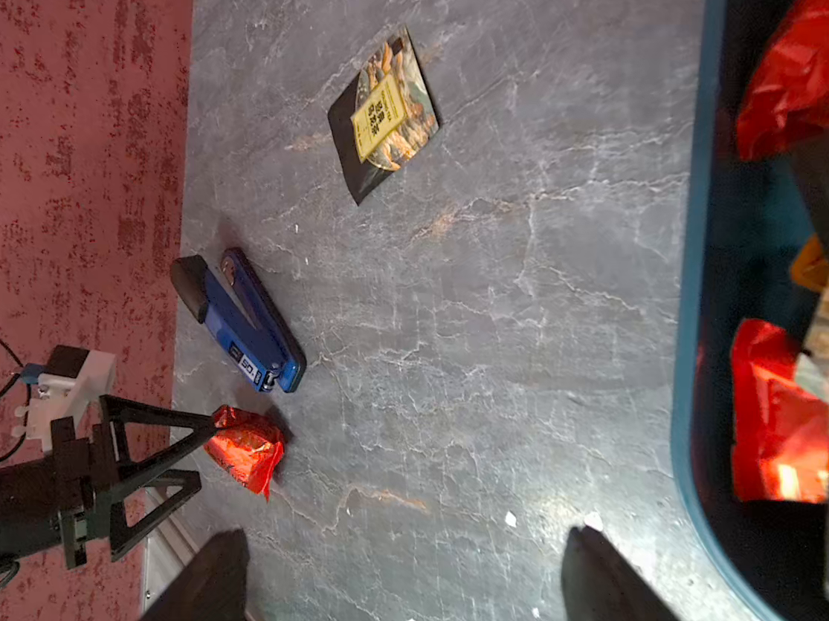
> In gripper-forward terms, how far away is the red packet at 781,417 from the tips in centimeters? A rough figure will do.
6 cm
> Operator check: the red packet at 781,417 left or right of TCP?
Right
